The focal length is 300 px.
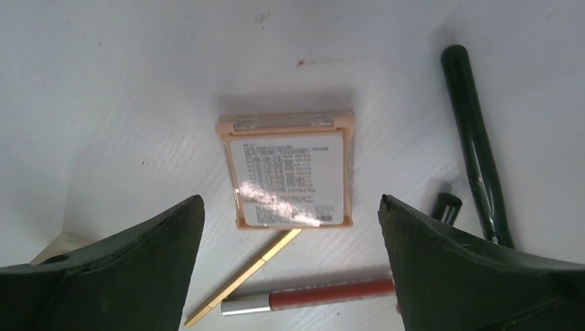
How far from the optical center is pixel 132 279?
84 mm

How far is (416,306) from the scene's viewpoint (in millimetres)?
104

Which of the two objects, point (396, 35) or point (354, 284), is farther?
point (354, 284)

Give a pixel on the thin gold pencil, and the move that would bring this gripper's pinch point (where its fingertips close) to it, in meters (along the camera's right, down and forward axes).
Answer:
(241, 279), offset (-0.037, 0.065, 0.068)

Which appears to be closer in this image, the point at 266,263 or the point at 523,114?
the point at 523,114

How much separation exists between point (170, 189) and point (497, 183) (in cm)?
18.6

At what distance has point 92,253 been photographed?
0.260 feet

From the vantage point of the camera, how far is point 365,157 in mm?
163

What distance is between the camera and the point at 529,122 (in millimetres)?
147

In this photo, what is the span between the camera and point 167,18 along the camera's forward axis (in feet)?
0.442

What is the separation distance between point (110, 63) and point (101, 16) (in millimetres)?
21

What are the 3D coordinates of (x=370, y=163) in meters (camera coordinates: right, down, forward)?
(0.042, -0.002, 0.165)

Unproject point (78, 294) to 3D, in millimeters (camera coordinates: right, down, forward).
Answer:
(-46, 27, 63)

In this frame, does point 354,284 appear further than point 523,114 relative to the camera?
Yes

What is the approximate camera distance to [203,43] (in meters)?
0.139

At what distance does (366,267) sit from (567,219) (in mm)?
123

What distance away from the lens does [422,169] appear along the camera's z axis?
0.541 ft

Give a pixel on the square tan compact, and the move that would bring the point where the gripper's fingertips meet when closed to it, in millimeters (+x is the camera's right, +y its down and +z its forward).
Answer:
(286,169), offset (-2, -16, 8)

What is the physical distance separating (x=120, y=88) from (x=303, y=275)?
167 mm
